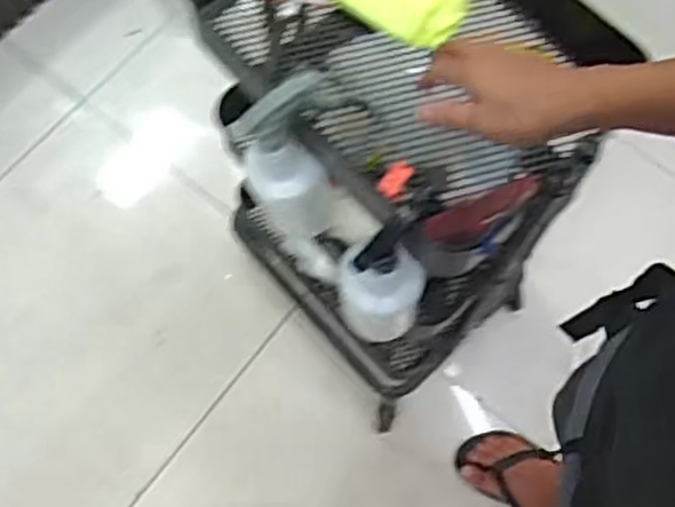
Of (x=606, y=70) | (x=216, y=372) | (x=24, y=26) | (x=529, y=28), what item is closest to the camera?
(x=606, y=70)

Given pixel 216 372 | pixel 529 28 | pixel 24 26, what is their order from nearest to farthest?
pixel 529 28 < pixel 216 372 < pixel 24 26

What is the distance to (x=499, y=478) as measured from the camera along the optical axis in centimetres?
134.4

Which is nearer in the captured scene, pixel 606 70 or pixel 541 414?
pixel 606 70

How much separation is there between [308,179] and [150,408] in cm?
75.3

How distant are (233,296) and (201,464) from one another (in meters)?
0.281

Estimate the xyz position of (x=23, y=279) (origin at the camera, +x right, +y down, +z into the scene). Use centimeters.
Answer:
(-58.3, 4.5, 153.8)

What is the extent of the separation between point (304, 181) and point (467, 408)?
0.785 meters

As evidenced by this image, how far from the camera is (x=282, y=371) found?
56.28 inches

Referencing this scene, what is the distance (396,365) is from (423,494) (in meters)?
0.242

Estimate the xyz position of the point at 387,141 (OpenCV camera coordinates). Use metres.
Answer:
(0.053, -0.118, 0.839)

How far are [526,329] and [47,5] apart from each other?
1.134 metres

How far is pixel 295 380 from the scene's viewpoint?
4.693 ft

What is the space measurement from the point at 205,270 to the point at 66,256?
0.273 meters

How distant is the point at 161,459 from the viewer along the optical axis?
1.419 meters

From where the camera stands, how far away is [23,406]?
1.469 meters

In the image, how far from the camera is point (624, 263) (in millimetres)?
1550

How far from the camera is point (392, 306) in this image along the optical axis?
822 millimetres

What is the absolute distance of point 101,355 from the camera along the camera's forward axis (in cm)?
149.4

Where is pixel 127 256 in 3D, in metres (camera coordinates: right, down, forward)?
(-0.387, 0.003, 1.518)

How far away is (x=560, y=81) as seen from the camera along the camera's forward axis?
0.588m

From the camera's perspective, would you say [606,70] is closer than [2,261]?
Yes
